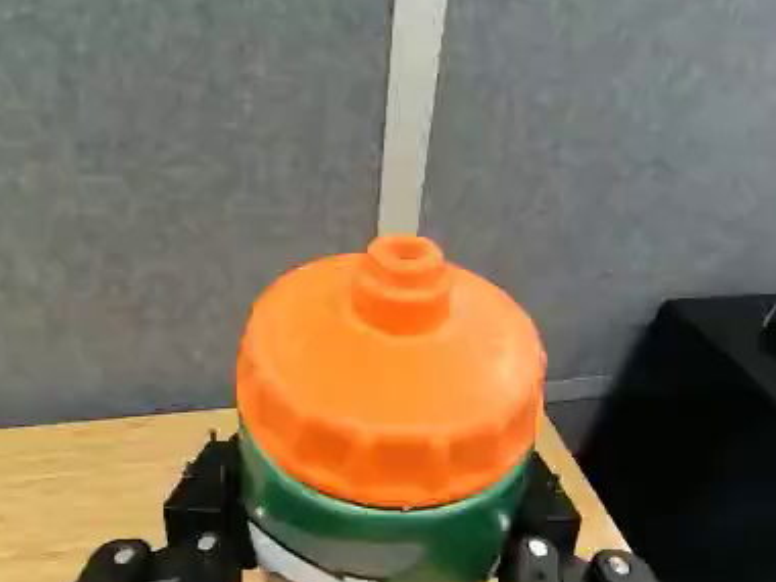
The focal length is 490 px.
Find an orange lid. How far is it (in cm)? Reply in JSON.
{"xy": [389, 368], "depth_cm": 9.0}
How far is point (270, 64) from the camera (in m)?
0.379
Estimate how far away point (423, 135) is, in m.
0.436
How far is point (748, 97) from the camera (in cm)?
47.1
